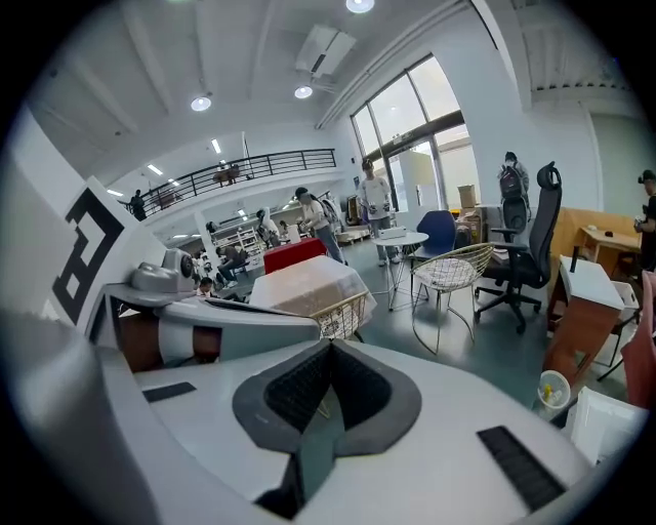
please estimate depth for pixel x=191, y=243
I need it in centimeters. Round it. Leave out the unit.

406

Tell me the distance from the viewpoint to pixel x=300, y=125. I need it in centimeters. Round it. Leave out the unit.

443

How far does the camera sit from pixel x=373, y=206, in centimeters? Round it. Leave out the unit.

241

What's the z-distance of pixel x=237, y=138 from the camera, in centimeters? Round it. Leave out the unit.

359

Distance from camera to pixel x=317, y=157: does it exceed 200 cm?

yes

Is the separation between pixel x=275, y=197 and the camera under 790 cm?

yes

